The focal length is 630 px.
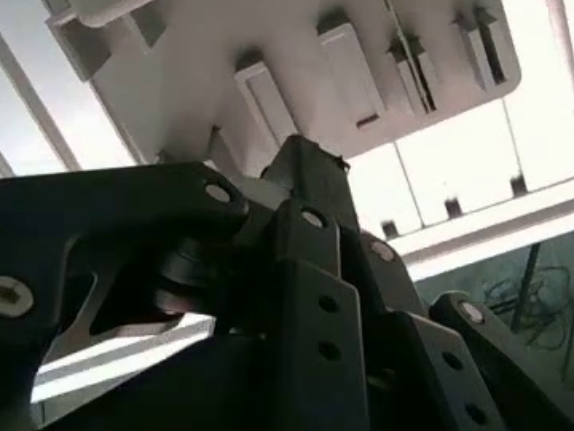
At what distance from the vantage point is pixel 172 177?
0.113 m

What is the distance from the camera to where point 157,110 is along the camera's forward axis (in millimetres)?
343

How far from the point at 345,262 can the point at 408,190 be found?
0.258 meters

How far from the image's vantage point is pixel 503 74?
1.031ft

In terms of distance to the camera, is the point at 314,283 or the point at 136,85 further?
the point at 136,85

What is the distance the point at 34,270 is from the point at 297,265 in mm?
40

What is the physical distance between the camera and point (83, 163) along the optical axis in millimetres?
367

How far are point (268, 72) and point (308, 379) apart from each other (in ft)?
0.865

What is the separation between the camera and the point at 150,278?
0.110 m

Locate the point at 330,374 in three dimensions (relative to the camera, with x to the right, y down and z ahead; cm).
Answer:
(0.6, 2.0, 8.1)

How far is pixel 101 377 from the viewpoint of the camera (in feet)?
1.472

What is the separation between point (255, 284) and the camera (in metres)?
0.110

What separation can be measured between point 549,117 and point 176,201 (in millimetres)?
304

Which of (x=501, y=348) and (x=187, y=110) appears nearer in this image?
(x=501, y=348)

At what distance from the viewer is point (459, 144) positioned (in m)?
0.364

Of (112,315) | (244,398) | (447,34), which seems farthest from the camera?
(447,34)

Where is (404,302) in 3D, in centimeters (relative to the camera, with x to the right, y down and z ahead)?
(2.2, 1.6, 11.8)

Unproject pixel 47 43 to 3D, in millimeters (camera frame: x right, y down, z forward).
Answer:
(-128, -92, 331)

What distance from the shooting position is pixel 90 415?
0.227 ft

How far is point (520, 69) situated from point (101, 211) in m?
0.281

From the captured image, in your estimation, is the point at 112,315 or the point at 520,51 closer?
the point at 112,315

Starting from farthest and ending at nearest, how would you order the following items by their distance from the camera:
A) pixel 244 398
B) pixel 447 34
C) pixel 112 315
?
pixel 447 34 → pixel 112 315 → pixel 244 398
